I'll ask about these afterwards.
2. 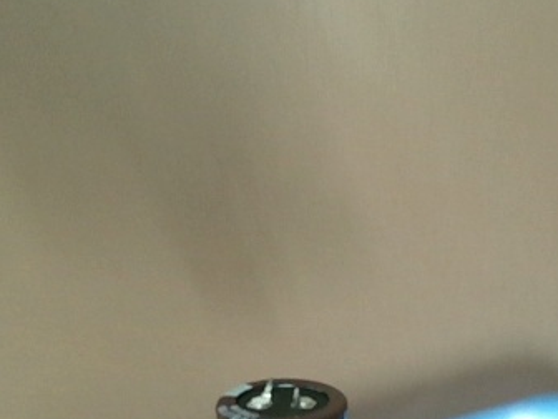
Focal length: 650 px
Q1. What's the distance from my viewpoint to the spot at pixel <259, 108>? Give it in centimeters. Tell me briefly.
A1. Roughly 28.5 cm.

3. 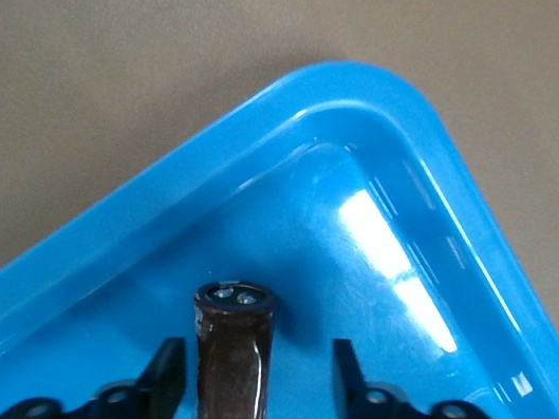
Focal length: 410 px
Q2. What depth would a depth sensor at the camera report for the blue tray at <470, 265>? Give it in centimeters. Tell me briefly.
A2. About 13.2 cm from the camera.

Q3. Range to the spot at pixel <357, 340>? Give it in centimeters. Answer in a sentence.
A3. It's 16.3 cm away.

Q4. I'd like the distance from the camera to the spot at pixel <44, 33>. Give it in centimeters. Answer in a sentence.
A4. It's about 14.3 cm away.

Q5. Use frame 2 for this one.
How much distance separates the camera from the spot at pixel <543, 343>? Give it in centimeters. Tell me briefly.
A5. Depth: 26.4 cm.

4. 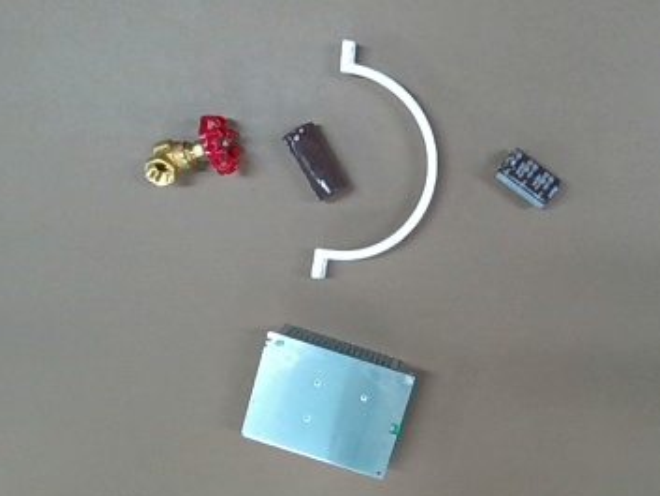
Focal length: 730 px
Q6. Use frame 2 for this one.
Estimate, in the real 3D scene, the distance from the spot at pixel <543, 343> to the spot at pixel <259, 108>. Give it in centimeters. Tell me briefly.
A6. 15.8 cm

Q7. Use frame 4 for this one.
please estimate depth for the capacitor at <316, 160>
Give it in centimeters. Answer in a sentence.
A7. It's roughly 61.0 cm from the lens.

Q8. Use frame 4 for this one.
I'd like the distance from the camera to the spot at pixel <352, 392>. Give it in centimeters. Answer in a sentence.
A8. The depth is 61.4 cm.

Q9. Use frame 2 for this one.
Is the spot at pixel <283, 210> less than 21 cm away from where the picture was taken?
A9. No.

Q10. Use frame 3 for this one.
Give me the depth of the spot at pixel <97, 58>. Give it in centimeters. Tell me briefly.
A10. 14.6 cm from the camera.

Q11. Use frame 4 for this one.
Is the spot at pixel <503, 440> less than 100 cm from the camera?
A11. Yes.

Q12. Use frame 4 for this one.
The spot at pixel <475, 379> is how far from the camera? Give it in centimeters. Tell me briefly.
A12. Looks like 63.4 cm.

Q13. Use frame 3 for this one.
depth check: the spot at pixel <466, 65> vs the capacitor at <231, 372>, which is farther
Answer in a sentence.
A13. The spot at pixel <466, 65> is the farther one.

